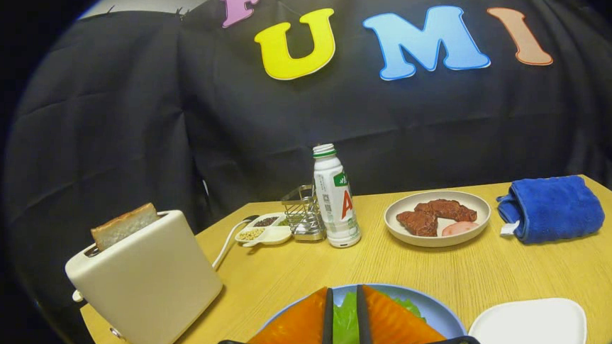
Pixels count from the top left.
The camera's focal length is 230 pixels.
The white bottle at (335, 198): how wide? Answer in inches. 2.3 inches
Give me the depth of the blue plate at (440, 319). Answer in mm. 179 millimetres
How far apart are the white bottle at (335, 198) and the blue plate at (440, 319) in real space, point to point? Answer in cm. 26.7 centimetres
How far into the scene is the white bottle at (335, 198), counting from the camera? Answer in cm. 38.7 centimetres
